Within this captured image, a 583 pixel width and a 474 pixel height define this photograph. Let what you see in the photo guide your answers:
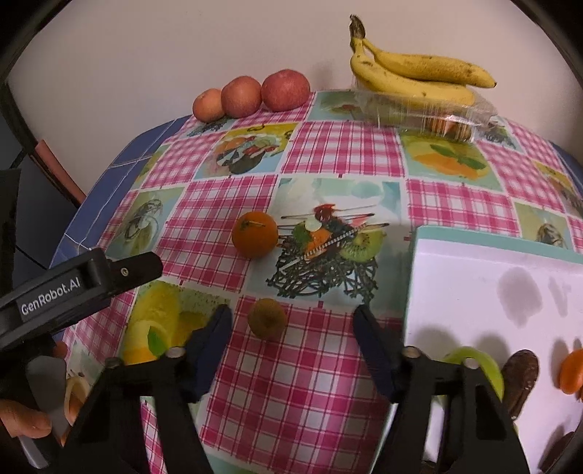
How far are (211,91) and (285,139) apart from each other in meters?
0.22

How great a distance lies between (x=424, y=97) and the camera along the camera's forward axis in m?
0.17

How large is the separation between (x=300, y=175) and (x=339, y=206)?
5.5 cm

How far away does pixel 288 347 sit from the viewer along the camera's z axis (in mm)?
139

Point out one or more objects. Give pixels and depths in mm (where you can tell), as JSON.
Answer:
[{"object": "small brown kiwi-like fruit", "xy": [267, 323], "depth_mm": 132}, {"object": "green apple", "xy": [490, 372]}, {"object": "orange", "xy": [255, 234], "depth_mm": 159}, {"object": "white tray", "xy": [492, 277]}, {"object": "clear plastic box", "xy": [437, 117]}]

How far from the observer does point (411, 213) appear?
0.17m

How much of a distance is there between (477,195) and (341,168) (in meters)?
0.14

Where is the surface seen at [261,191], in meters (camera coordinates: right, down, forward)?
(-0.029, -0.058, 0.214)

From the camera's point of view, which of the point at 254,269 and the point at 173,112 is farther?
the point at 173,112

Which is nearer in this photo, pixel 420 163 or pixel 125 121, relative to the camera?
pixel 420 163

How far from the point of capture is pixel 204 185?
24.6 cm

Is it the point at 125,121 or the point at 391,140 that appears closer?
the point at 391,140

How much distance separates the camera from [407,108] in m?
0.19

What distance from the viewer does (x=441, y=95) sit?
16.1cm

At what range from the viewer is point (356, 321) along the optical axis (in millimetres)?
101

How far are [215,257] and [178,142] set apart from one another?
0.30m

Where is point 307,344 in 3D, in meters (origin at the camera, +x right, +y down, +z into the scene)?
(0.011, 0.062, 0.137)

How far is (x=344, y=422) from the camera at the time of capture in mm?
105
